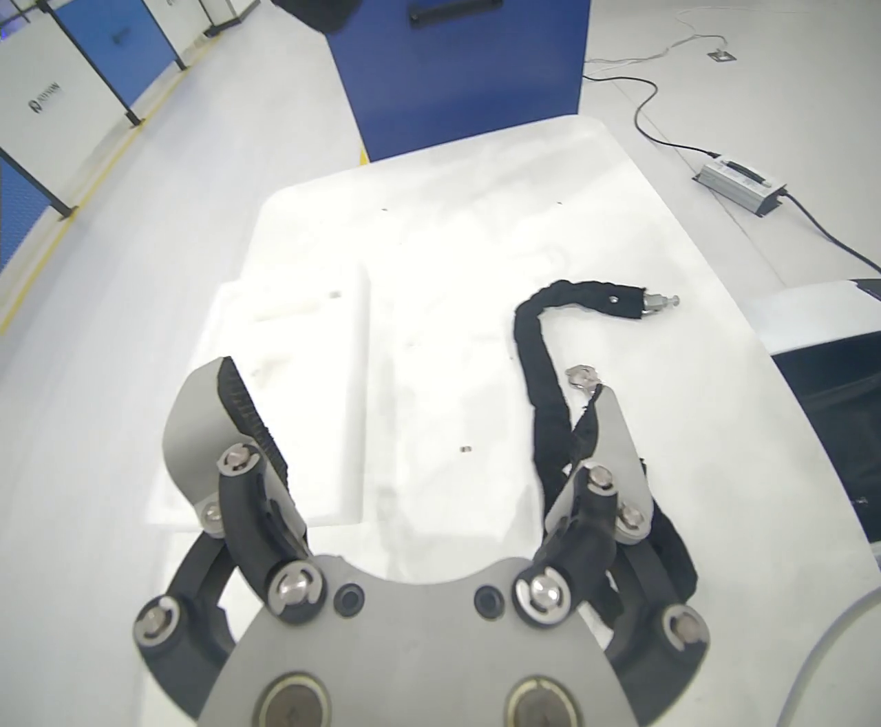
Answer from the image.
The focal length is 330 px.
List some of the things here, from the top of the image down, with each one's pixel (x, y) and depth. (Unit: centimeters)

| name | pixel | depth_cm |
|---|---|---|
| blue partition panel | [504, 63] | 50.8 |
| silver power adapter | [759, 193] | 101.8 |
| black fabric chain lock | [558, 447] | 26.8 |

